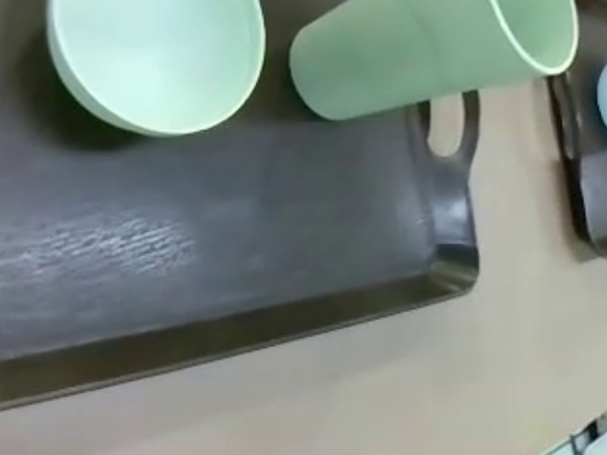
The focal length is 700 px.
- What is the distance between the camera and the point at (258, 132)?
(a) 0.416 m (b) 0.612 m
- a
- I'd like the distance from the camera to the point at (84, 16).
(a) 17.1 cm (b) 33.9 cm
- b
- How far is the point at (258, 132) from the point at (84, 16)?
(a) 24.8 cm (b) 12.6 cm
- b
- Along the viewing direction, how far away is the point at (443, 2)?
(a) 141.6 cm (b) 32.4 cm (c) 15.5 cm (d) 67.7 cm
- b
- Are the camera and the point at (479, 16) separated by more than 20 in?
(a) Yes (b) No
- b
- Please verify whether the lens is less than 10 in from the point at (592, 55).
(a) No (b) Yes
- a
